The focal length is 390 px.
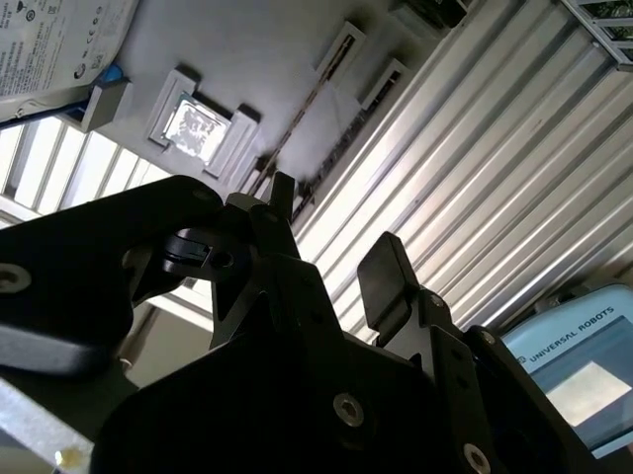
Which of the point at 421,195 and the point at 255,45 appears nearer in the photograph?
the point at 255,45

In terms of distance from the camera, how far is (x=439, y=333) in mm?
99

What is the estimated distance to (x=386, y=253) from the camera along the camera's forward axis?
5.87 inches

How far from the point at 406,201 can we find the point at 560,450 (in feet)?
0.81

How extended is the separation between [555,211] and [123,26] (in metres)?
0.34

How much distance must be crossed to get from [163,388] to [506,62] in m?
0.29

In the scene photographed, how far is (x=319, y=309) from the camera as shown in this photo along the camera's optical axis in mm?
83

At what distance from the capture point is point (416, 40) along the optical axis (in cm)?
25.4

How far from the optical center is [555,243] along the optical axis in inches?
13.16

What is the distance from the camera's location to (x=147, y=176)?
0.30 metres

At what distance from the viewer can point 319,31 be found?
0.25 meters

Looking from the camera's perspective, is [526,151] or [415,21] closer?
[415,21]

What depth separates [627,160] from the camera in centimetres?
29.9

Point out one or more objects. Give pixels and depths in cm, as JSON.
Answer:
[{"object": "ram", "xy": [309, 104], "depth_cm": 27.2}]

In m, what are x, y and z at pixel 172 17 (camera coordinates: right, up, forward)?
(-0.090, 0.139, 0.245)

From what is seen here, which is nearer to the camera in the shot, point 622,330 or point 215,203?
point 215,203

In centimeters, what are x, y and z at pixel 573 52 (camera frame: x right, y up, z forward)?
(17.5, 12.5, 26.2)

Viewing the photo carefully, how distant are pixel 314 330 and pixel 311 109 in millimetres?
225
